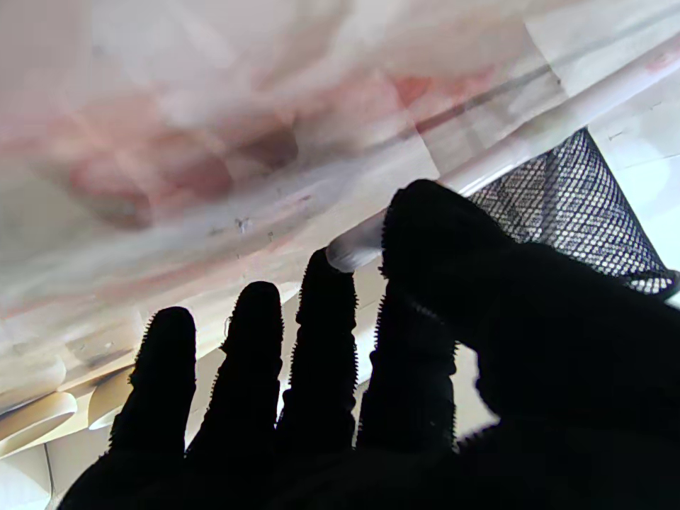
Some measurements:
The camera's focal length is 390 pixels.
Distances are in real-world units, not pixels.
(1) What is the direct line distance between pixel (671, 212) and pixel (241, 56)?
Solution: The direct distance between pixel (671, 212) and pixel (241, 56) works out to 65.7cm.
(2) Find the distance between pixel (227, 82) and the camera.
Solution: From the viewpoint of this photo, pixel (227, 82) is 5.9cm away.
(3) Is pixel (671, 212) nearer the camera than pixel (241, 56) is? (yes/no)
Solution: no
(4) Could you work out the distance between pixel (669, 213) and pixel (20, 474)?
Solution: The direct distance between pixel (669, 213) and pixel (20, 474) works out to 97.8cm.
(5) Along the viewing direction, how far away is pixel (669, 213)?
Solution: From where the picture was taken, pixel (669, 213) is about 53.8cm away.
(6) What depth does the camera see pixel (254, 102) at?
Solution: The estimated depth of pixel (254, 102) from the camera is 6.8cm.
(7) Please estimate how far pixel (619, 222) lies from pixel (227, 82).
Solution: The Euclidean distance from pixel (619, 222) to pixel (227, 82) measures 23.5cm.
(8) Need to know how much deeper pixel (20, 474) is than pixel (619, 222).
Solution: From the viewpoint, pixel (20, 474) is farther than pixel (619, 222) by approximately 30.7cm.
